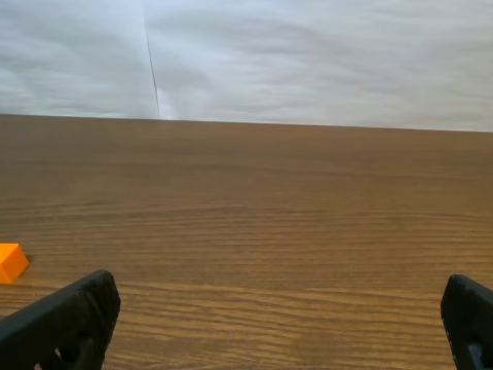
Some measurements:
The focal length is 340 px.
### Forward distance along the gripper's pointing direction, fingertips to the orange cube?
122 millimeters

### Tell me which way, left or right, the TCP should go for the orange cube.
Left

